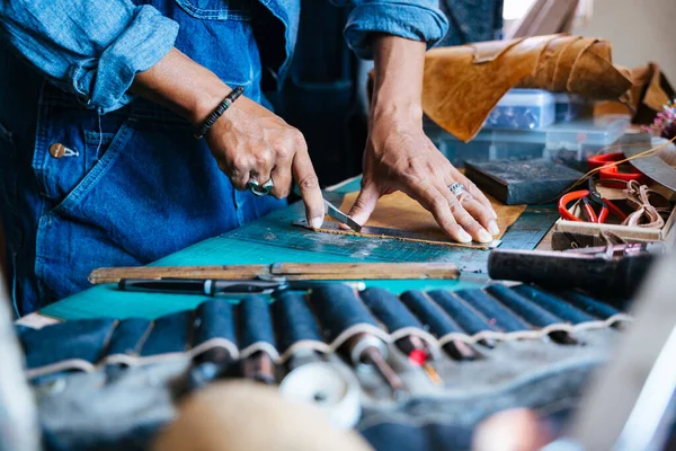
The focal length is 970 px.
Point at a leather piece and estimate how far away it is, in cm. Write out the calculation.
Position in the image: (513, 68)
Opposite edges: (423, 90), (610, 59)
Size in the image = √((610 - 423)² + (90 - 59)²) = 190 px
True size ≈ 22.4 cm
Depth = focal length · true size / size in the image = 970 · 22.4 / 190 = 114.4 cm
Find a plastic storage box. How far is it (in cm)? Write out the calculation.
Position in the image: (536, 142)
Opposite edges: (437, 147), (624, 131)
Size in the image = √((624 - 437)² + (147 - 131)²) = 188 px
True size ≈ 22.1 cm
Depth = focal length · true size / size in the image = 970 · 22.1 / 188 = 114.0 cm
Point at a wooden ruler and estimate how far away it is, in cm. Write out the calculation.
Position in the image: (285, 270)
Opposite edges: (89, 276), (457, 270)
Size in the image = √((457 - 89)² + (276 - 270)²) = 368 px
True size ≈ 27.0 cm
Depth = focal length · true size / size in the image = 970 · 27.0 / 368 = 71.2 cm
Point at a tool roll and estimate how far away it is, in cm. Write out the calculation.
Position in the image: (316, 325)
Opposite edges: (23, 343), (626, 316)
Size in the image = √((626 - 23)² + (343 - 316)²) = 604 px
True size ≈ 37.6 cm
Depth = focal length · true size / size in the image = 970 · 37.6 / 604 = 60.4 cm
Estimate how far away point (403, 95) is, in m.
0.961
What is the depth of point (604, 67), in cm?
113.2
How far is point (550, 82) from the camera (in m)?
1.141
